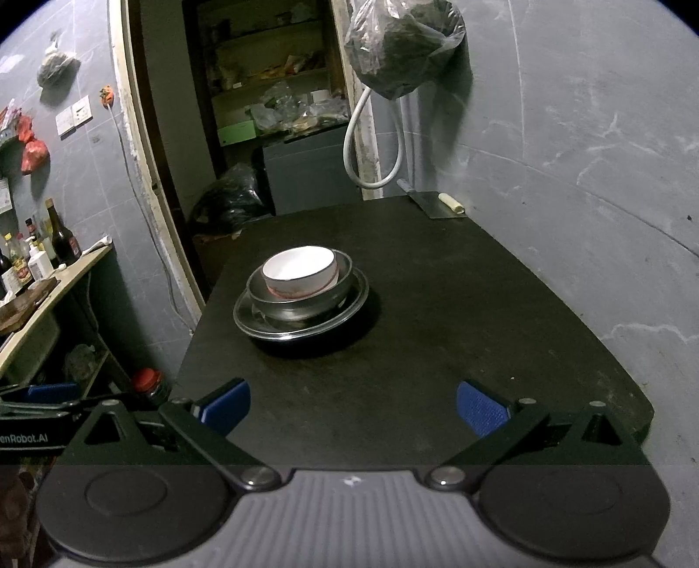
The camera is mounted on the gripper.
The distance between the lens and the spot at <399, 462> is 23.0 cm.
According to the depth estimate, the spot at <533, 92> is 30.2 cm from the camera.
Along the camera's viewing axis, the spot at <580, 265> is 31.6 cm out.
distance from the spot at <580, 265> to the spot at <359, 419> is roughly 30.4 cm
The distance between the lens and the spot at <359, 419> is 27.0 cm.
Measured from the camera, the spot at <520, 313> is 35.2 cm away.
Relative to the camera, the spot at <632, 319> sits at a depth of 24.0 cm.
